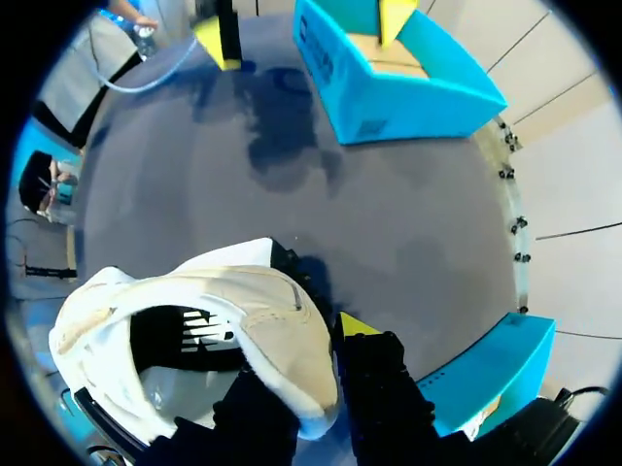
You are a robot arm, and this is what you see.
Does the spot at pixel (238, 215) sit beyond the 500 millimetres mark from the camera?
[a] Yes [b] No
b
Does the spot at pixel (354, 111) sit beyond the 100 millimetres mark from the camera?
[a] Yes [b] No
a
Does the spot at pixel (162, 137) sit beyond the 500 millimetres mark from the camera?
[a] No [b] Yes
a
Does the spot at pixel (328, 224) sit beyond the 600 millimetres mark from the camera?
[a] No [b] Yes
a
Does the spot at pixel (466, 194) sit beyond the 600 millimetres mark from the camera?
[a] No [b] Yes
a
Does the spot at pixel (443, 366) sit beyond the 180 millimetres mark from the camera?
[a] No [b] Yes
b
